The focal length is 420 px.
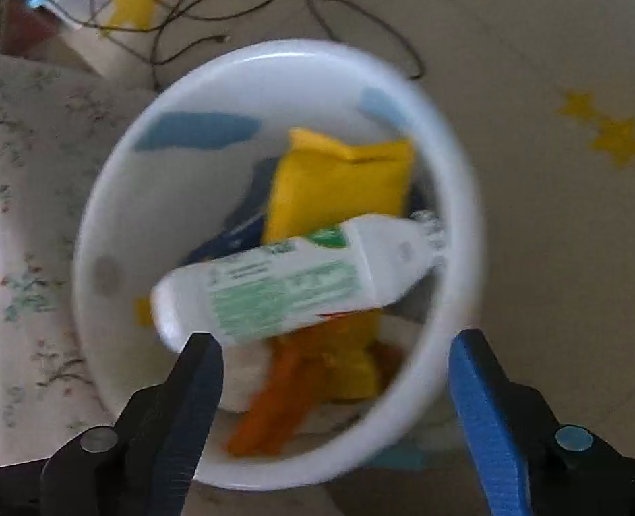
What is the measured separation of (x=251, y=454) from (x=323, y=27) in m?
0.510

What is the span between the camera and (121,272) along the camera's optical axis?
230mm

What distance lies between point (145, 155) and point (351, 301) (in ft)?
0.414

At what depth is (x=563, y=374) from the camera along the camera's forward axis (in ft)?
1.233

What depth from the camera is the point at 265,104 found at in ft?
0.750

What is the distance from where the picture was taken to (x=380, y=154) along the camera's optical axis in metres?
0.194

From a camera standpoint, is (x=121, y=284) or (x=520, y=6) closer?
(x=121, y=284)

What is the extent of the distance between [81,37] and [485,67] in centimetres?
68.0

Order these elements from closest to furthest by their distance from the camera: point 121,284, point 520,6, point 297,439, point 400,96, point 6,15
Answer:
point 400,96, point 297,439, point 121,284, point 6,15, point 520,6

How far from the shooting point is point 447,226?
0.492ft

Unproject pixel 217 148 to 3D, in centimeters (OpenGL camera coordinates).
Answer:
(-5.5, 5.8, -24.8)

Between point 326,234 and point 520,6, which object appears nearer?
point 326,234

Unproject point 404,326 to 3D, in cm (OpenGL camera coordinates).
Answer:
(4.0, -3.2, -21.6)

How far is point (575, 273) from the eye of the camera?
38.7cm

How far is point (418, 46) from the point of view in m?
0.484

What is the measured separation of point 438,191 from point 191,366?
0.336 feet

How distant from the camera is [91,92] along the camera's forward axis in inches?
14.68

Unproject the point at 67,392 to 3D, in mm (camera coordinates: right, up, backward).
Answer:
(-110, -62, -183)

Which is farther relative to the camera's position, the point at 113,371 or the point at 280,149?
the point at 280,149

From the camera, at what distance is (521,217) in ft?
1.364

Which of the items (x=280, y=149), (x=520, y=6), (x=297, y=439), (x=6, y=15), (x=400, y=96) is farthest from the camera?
(x=520, y=6)

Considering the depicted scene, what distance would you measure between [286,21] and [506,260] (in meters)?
0.402

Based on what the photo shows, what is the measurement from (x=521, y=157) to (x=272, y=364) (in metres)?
0.340
